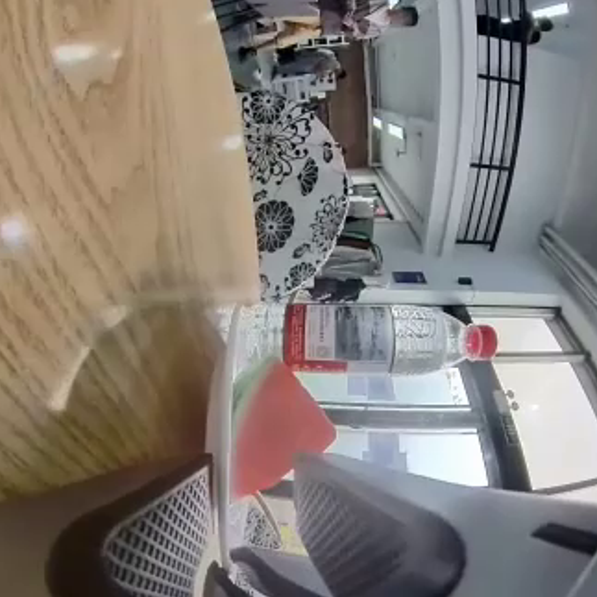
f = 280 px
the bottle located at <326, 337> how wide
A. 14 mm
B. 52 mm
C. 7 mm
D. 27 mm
B. 52 mm
